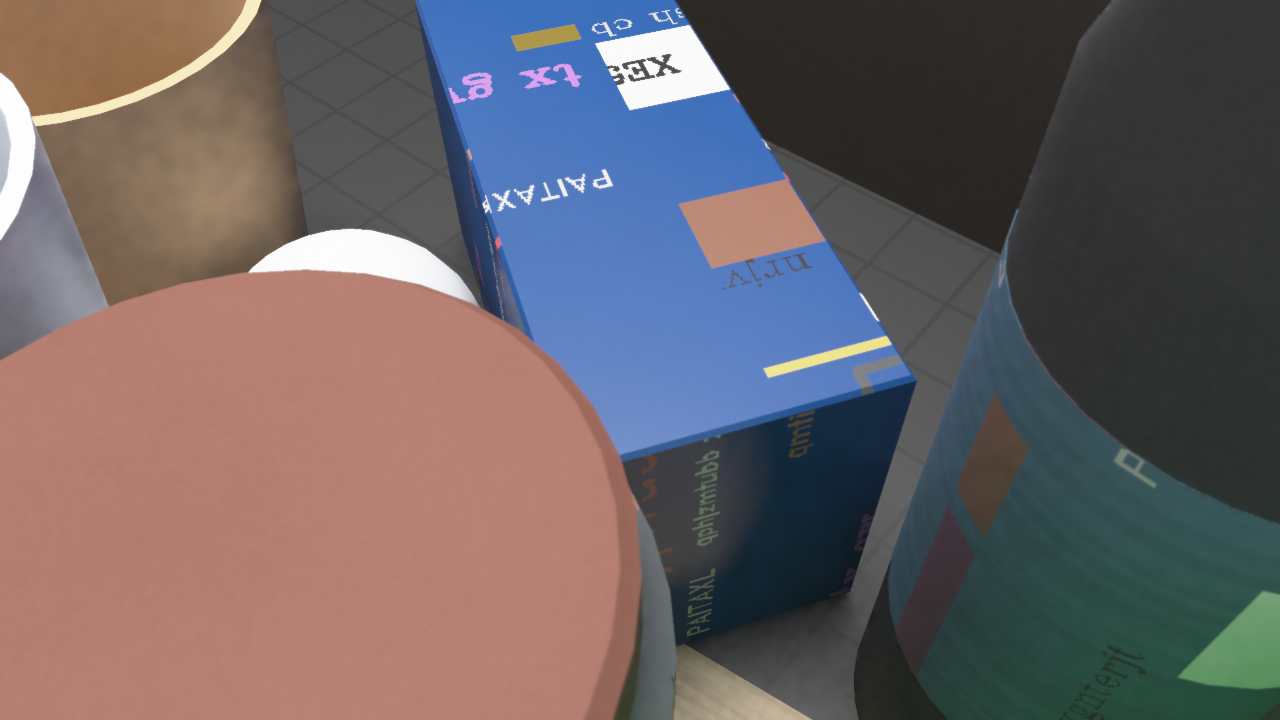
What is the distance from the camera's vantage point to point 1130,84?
3.48 inches

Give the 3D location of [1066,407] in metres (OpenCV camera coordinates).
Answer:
(0.044, 0.005, 0.104)

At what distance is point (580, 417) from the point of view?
10.7 centimetres

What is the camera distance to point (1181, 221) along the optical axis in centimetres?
8.3

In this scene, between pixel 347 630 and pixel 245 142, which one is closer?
pixel 347 630

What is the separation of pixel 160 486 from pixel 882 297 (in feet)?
0.667

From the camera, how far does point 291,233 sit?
24.2 cm

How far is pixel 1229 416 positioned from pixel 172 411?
0.337ft

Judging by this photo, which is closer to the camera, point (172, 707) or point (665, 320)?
point (172, 707)

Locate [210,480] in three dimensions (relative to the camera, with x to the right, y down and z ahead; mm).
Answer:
(-43, 12, 102)

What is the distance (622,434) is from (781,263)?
0.045m

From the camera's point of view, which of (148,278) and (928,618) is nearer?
(928,618)

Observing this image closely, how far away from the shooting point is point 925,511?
14.7 cm

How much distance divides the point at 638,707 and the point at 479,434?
32 millimetres

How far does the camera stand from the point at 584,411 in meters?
0.108

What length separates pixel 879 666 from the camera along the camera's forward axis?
17.9cm

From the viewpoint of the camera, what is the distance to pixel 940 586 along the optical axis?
0.144 metres
